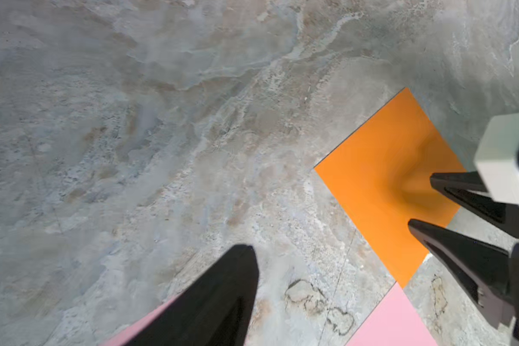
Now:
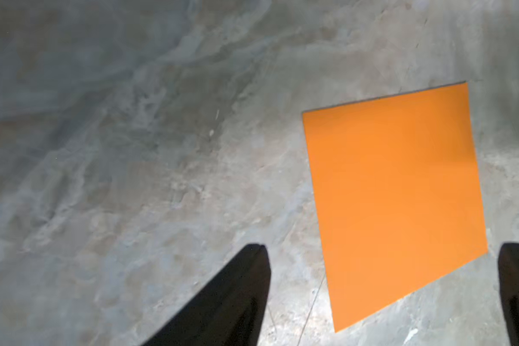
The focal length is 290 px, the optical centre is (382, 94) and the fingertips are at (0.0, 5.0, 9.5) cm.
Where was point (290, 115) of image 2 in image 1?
[347, 94]
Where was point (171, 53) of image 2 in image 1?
[288, 54]
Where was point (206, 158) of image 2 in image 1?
[302, 112]
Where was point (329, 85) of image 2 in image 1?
[368, 80]
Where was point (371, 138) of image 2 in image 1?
[394, 114]
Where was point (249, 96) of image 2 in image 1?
[325, 81]
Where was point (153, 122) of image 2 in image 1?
[277, 89]
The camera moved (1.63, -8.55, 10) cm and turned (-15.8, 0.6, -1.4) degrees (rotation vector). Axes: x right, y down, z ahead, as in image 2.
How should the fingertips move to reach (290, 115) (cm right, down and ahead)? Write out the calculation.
In image 1: (347, 94)
Lens distortion: small
Corrected for the turn = (347, 94) rotated by (15.8, -0.6, 1.4) degrees = (343, 11)
Shift in y = 11 − 115 = -104 px
Pixels from centre = 11 − 94 = -83 px
Depth = (focal length × move down − pixels from centre × move ahead) / shift = (290 × (-8.55) − (-83) × 10) / (-104) = (-2479.5 − (-830)) / (-104) = -1649.5 / (-104) = 15.9 cm
Right of the camera = (x − centre x) × depth / focal length = (290 − 382) × 15.9 / 290 = -5.0 cm
Down from the camera = (y − centre y) × depth / focal length = (115 − 94) × 15.9 / 290 = 1.2 cm
Offset = (right, down, depth) − fingertips = (-5.0, 1.2, 15.9) − (0.0, 5.0, 9.5) = (-5.0, -3.8, 6.4) cm
Would closing now pinch that exact spot? no
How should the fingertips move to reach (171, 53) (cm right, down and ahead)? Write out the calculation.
In image 1: (288, 54)
Lens distortion: small
Corrected for the turn = (288, 54) rotated by (15.8, -0.6, 1.4) degrees = (279, -36)
Shift in x = 279 − 171 = 108 px
Pixels from centre = 279 − 382 = -103 px
Depth = (focal length × move right − pixels from centre × move ahead) / shift = (290 × 1.63 − (-103) × 10) / 108 = (472.7 − (-1030)) / 108 = 1502.7 / 108 = 13.9 cm
Right of the camera = (x − centre x) × depth / focal length = (171 − 382) × 13.9 / 290 = -10.1 cm
Down from the camera = (y − centre y) × depth / focal length = (53 − 94) × 13.9 / 290 = -2.0 cm
Offset = (right, down, depth) − fingertips = (-10.1, -2.0, 13.9) − (0.0, 5.0, 9.5) = (-10.1, -7.0, 4.4) cm
Would closing now pinch that exact spot? no
